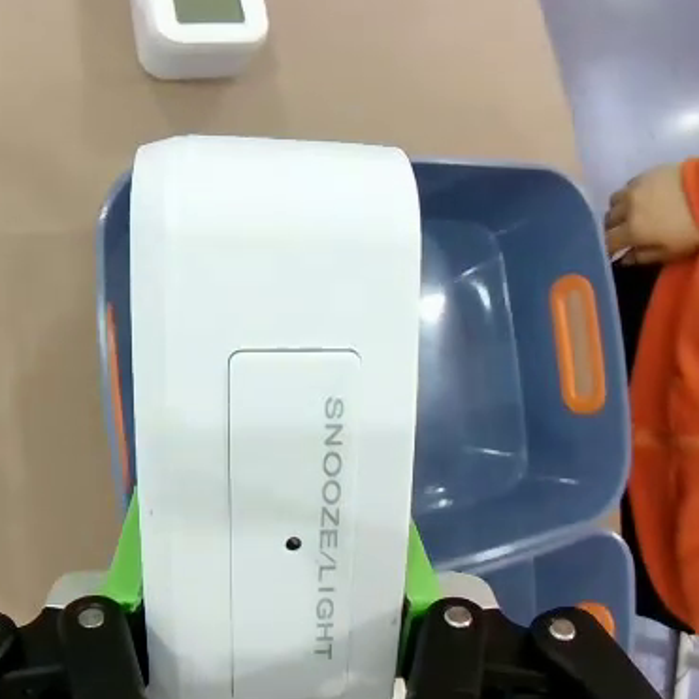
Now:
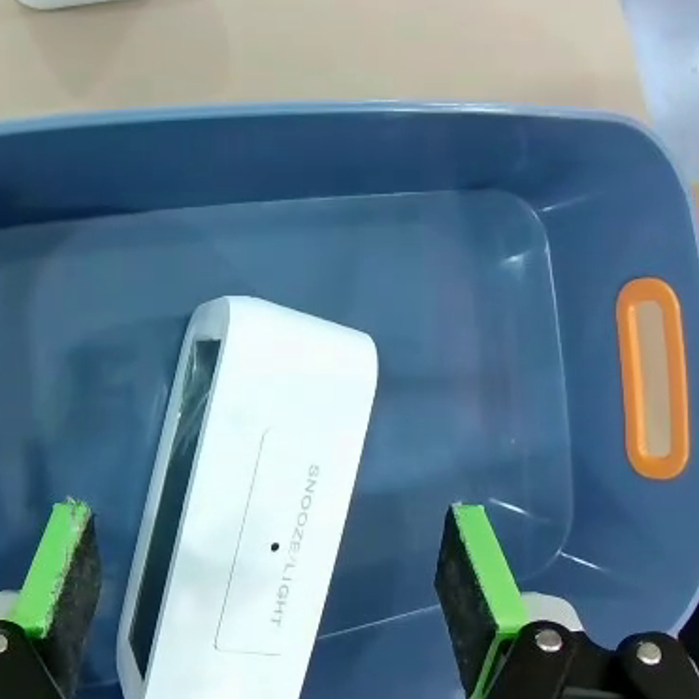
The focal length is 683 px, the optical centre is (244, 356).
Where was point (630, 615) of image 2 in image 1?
[570, 506]
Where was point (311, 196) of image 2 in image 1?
hidden
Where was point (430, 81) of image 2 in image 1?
[422, 145]
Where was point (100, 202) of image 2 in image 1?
hidden
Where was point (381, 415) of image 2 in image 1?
hidden
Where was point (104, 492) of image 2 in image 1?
hidden
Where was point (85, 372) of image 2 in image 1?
hidden
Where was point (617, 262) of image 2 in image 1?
[549, 267]
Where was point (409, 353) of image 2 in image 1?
hidden
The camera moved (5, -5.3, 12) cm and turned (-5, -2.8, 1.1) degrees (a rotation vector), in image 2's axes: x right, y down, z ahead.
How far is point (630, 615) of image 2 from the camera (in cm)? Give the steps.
Match in image 1: (570, 506)
Lens distortion: too large to triangulate
Depth by eye ≈ 23.2 cm
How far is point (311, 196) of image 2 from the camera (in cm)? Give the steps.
Match in image 1: hidden, so can't triangulate
Depth by eye ≈ 26.6 cm
